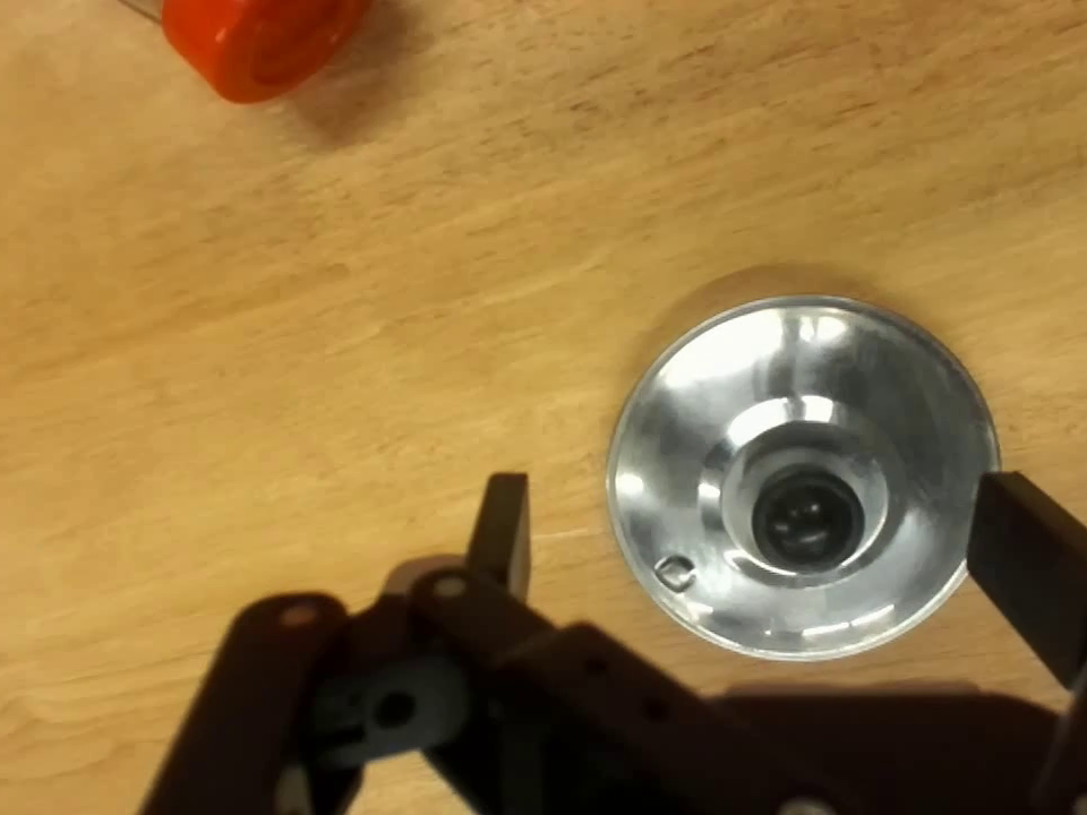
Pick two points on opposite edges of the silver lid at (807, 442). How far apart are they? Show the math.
Real span ≈ 9.5 cm
Edge pixels: (742, 653), (852, 301)
Span in pixels = √((852 − 742)² + (653 − 301)²) = 369 px
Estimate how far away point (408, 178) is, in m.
0.207
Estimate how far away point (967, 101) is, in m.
0.191
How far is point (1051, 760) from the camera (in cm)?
7.4
